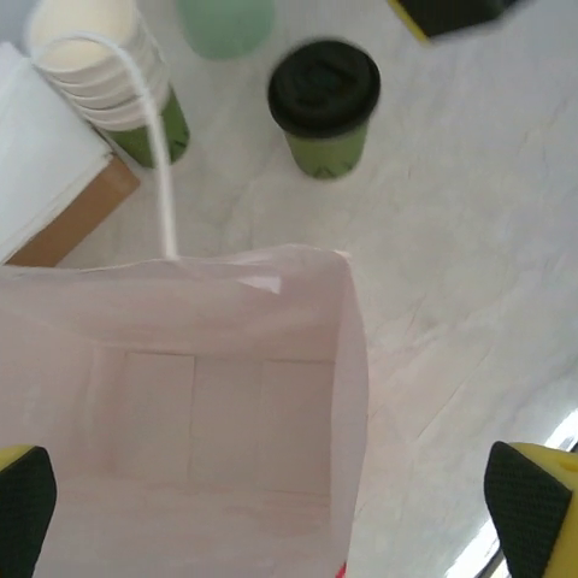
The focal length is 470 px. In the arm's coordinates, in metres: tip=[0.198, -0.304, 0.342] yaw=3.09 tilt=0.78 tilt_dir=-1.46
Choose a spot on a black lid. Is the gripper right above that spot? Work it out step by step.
Black lid: pixel (324, 84)
Where the gripper would land: (329, 448)
Gap right in the image ≈ 0.014 m
Gap up in the image ≈ 0.263 m
Image right, in the arm's axes = (cos(yaw), sin(yaw)) = (cos(3.09), sin(3.09)) = (-0.999, 0.052)
Image up, in the arm's axes = (-sin(yaw), cos(yaw)) = (-0.052, -0.999)
Move = gap right · image right + gap up · image up = 0.014 · (-0.999, 0.052) + 0.263 · (-0.052, -0.999) = (-0.028, -0.262) m
New position = tip + move = (0.198, -0.304) + (-0.028, -0.262) = (0.170, -0.566) m
Length of the move = √((-0.028)² + (-0.262)²) = 0.263 m
Lined up (within 0.02 m)? 0.263 ≥ 0.02, so no
